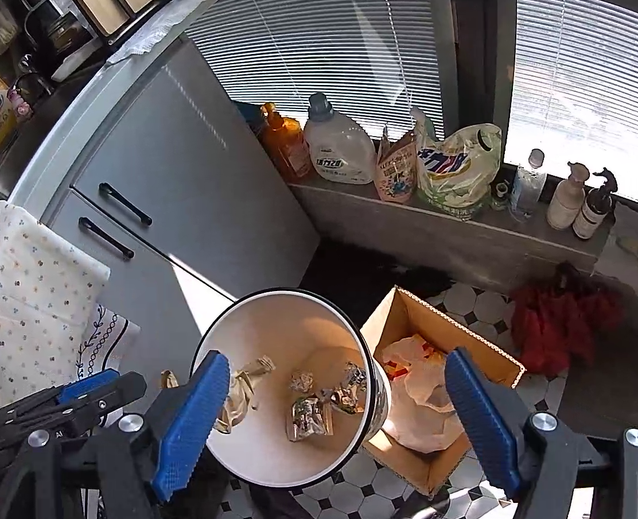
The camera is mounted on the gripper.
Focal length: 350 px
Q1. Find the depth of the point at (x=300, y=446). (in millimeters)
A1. 513 mm

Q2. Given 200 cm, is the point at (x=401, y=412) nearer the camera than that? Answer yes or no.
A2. yes

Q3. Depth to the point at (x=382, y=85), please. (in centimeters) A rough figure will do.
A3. 66 cm

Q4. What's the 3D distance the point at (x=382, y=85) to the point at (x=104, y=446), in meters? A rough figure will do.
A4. 0.74 m

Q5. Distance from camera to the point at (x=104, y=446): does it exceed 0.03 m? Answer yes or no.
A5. yes

